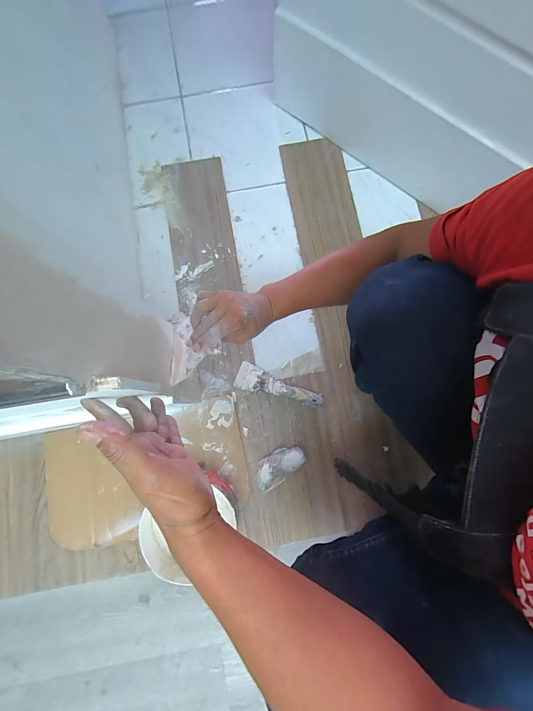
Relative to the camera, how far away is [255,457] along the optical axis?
2.023 feet

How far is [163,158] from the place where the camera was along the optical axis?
726mm

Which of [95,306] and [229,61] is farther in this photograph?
[229,61]

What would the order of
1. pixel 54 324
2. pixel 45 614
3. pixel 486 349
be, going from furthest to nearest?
pixel 45 614 > pixel 486 349 > pixel 54 324

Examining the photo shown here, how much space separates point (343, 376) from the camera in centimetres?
64.4

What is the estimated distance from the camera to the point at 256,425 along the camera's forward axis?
2.058 ft

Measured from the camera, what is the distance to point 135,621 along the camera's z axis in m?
0.560

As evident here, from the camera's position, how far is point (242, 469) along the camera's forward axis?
61.1 centimetres

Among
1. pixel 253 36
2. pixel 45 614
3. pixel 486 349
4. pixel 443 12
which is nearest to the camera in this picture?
pixel 486 349

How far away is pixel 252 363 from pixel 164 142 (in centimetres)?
61.0

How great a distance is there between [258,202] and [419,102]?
1.190 ft

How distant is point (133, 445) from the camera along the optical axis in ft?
0.713

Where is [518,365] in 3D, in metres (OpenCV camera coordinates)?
(0.180, 0.007, 0.206)

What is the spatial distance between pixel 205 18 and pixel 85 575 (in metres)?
1.396

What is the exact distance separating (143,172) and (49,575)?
90.5 cm

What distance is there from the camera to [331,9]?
20.60 inches

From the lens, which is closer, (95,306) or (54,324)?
(54,324)

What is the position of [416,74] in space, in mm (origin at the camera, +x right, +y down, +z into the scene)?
(263, -493, 508)

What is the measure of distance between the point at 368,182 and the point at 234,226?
350 millimetres

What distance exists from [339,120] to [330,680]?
95.5 cm

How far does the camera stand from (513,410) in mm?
208

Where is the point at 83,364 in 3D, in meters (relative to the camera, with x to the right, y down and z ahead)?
(-0.156, 0.008, 0.247)

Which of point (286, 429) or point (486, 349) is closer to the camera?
point (486, 349)
